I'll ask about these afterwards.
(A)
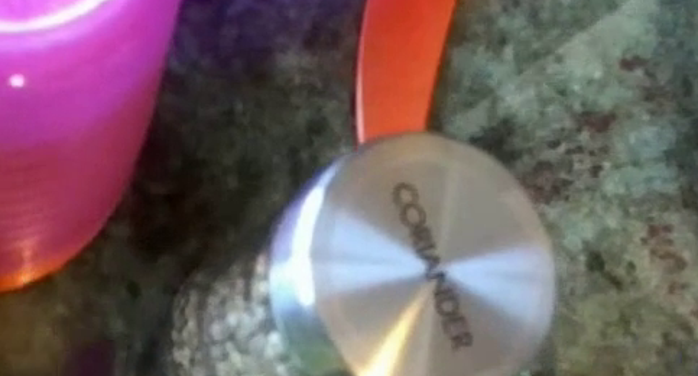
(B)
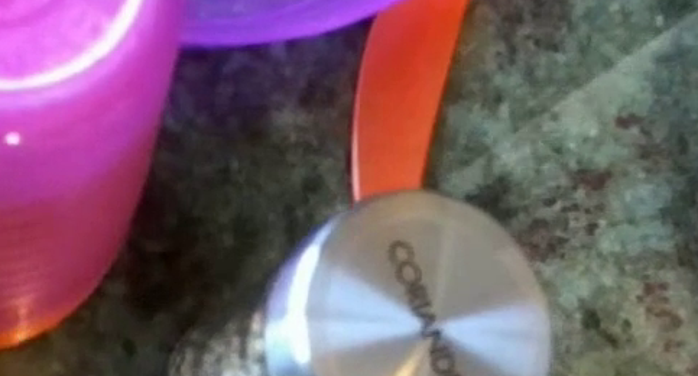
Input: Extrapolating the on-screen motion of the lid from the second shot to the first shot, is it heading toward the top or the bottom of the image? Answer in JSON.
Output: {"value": "the top"}
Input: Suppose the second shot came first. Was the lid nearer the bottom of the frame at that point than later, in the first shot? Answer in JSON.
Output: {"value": "yes"}
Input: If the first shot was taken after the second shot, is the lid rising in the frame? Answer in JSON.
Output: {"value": "yes"}
